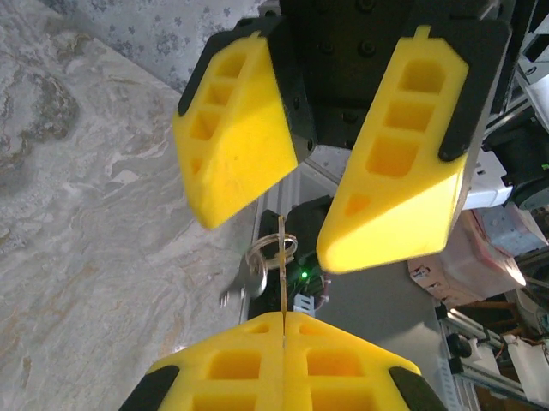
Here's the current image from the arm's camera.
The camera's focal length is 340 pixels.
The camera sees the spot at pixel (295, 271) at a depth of 45.3 cm.
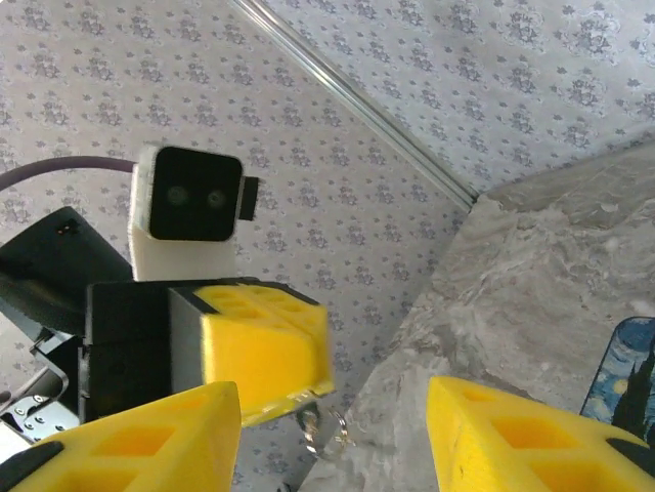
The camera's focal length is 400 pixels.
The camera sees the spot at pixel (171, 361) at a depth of 15.5 cm.
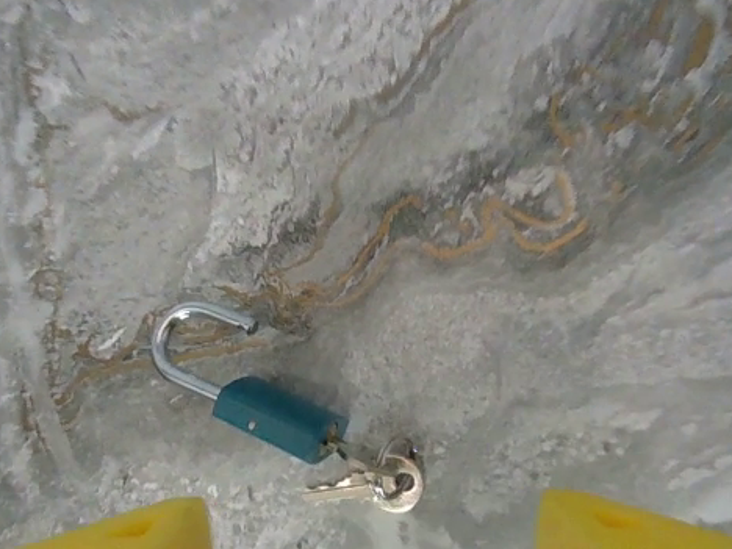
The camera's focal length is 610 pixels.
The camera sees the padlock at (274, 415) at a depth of 13.3 cm.
